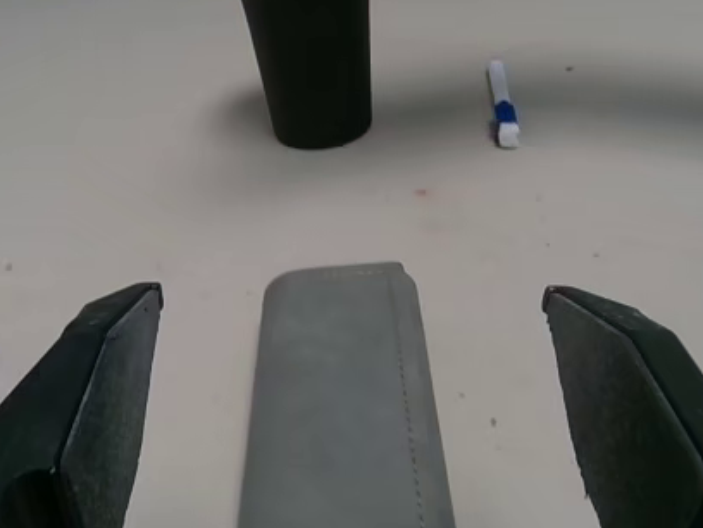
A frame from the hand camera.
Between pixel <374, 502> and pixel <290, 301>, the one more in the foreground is pixel <374, 502>.
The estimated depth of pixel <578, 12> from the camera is 20 in.
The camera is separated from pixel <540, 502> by 8 in.
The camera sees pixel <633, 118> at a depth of 15 in.
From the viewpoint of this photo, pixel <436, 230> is 12 in away.
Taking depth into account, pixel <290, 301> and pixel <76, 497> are 7 in apart.
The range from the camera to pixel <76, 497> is 3 in.
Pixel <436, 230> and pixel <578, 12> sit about 12 in from each other.
